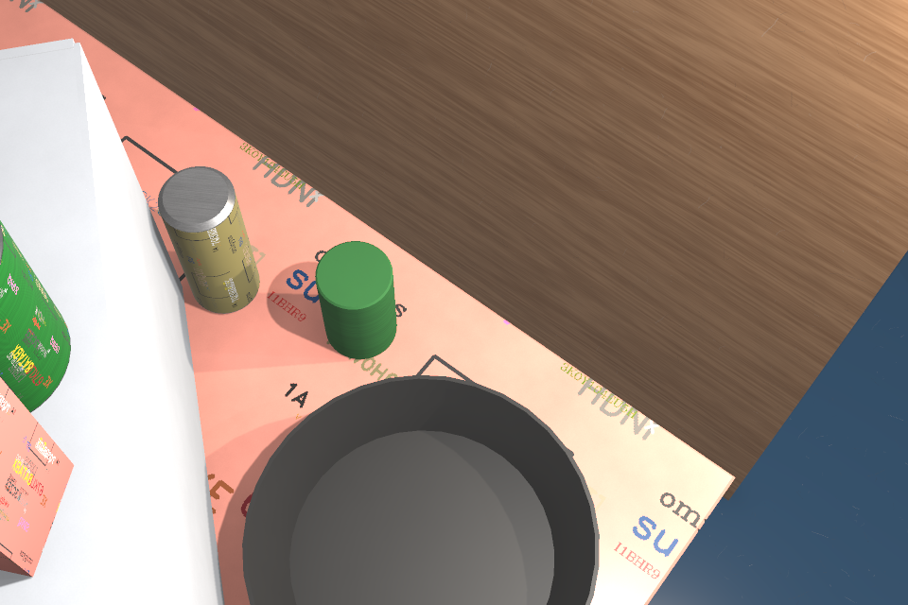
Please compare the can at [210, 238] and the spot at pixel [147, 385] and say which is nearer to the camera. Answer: In the depth comparison of the can at [210, 238] and the spot at pixel [147, 385], the closer one is the spot at pixel [147, 385].
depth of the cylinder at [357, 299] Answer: The camera sees the cylinder at [357, 299] at a depth of 83.8 cm.
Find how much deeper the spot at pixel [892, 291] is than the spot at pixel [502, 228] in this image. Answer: The spot at pixel [892, 291] sits deeper in the scene than the spot at pixel [502, 228], by 32.1 cm.
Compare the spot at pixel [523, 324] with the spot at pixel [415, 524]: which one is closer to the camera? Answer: Between the spot at pixel [415, 524] and the spot at pixel [523, 324], the nearer to the camera turns out to be the spot at pixel [415, 524].
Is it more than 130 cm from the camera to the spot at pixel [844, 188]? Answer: no
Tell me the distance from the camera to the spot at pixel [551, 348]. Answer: From where the picture was taken, the spot at pixel [551, 348] is about 163.1 cm away.
